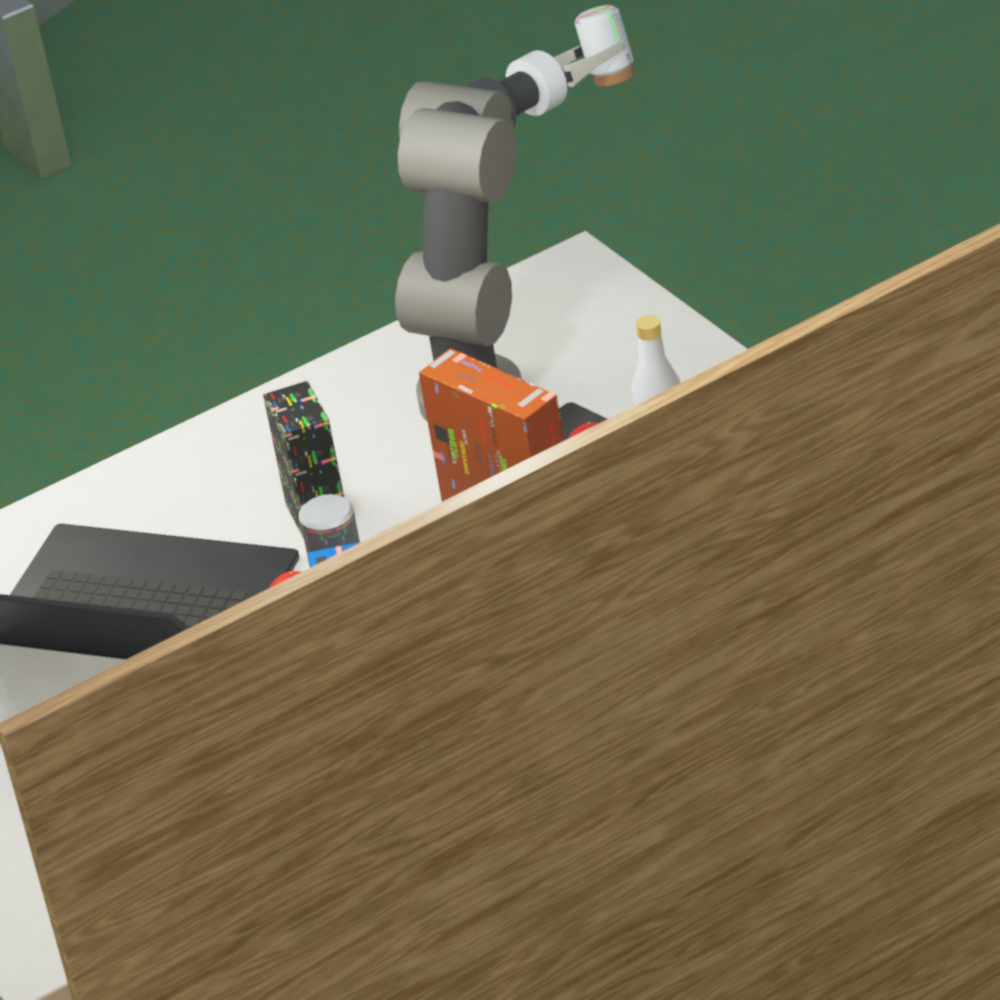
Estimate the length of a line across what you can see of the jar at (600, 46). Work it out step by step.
Real size ≈ 6.1 cm
Edge pixels: (583, 52), (627, 39)
Size in the image = √((627 − 583)² + (52 − 39)²) = 46 px
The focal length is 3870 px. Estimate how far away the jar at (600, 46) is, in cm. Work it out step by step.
Depth = focal length × real size ÷ size in the image = 3870 × 6.1 ÷ 46 = 513.2 cm
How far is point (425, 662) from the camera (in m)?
3.88
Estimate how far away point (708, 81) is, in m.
7.19
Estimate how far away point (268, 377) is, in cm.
662.3
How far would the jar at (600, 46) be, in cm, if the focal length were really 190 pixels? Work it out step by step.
Depth = focal length × real size ÷ size in the image = 190 × 6.1 ÷ 46 = 25.2 cm
